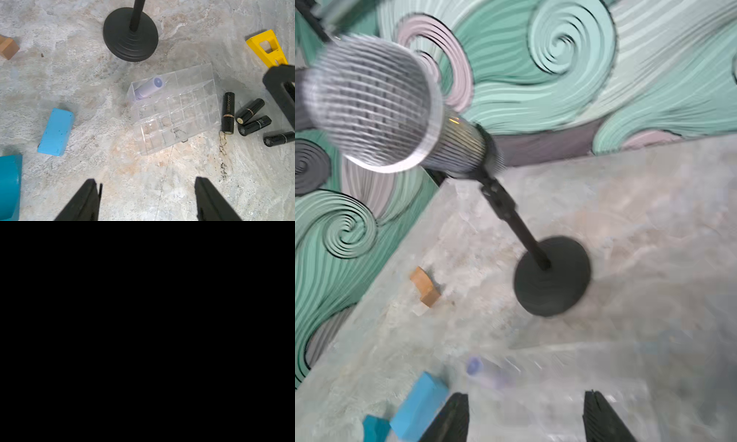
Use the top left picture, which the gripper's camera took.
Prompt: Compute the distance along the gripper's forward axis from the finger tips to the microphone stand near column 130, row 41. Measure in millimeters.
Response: Around 265 mm to go.

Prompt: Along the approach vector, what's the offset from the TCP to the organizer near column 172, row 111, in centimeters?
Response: 20.7 cm along the approach axis.

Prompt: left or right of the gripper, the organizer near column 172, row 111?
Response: It's right for the organizer near column 172, row 111.

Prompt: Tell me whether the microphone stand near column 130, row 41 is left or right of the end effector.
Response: For the microphone stand near column 130, row 41, it's left.

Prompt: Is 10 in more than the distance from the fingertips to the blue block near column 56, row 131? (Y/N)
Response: Y.

